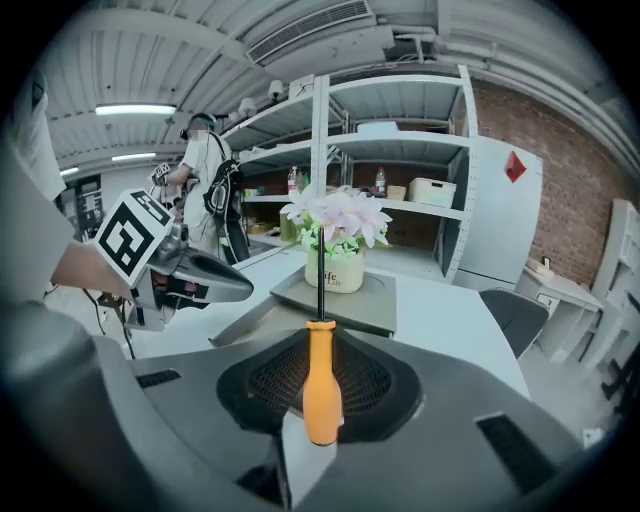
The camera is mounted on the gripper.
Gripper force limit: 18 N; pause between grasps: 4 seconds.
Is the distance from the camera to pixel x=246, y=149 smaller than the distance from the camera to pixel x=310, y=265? No
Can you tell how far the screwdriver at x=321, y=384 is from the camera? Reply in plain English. That's 3.7 inches.
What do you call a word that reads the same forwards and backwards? A palindrome
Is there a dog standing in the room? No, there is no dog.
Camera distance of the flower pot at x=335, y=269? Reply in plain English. The flower pot at x=335, y=269 sits about 10.8 inches away.
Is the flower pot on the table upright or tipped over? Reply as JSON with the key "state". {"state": "upright"}
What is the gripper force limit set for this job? 18 N
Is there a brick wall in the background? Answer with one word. Yes
